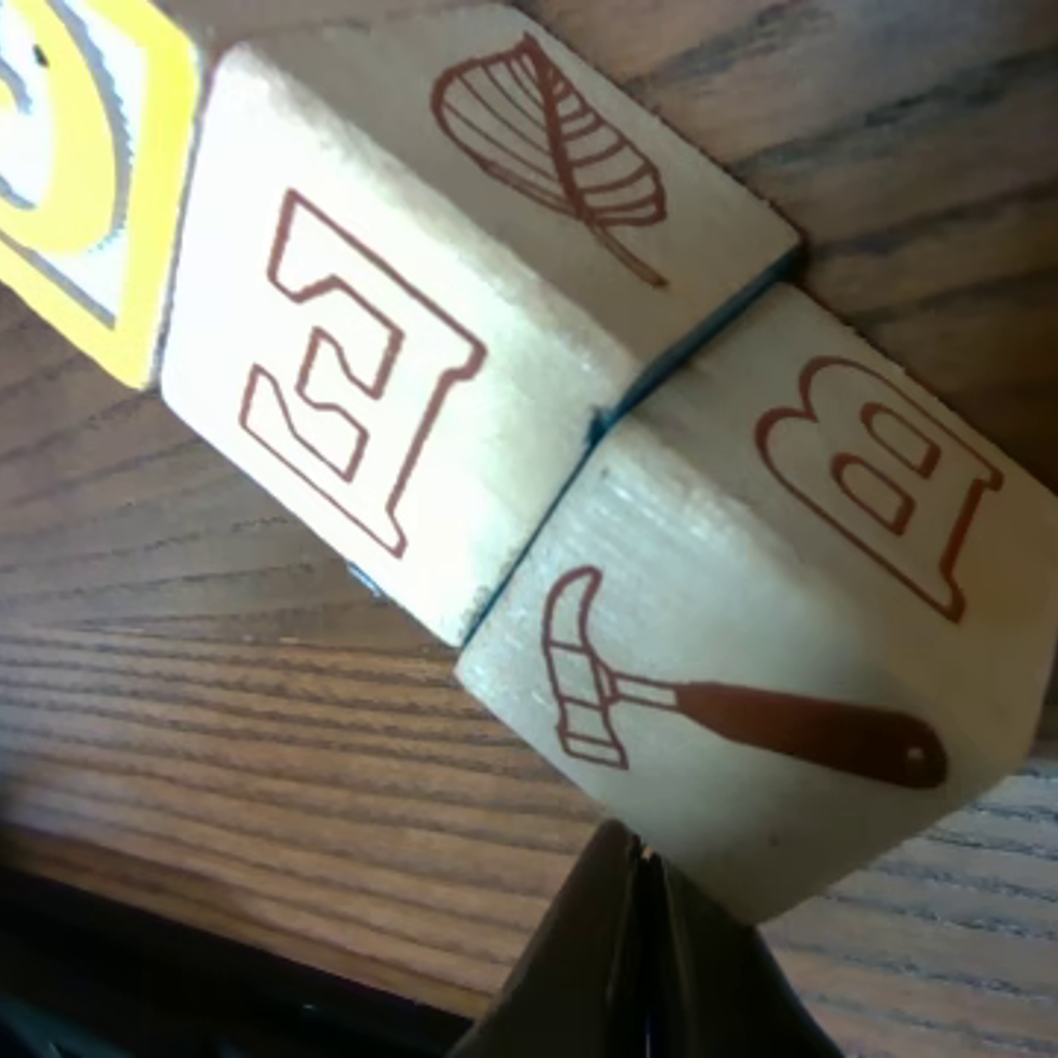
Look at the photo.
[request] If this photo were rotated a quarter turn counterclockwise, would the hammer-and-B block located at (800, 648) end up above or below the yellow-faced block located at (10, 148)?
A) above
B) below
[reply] A
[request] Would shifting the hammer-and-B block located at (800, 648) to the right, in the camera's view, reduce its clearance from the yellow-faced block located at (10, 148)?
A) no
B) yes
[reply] A
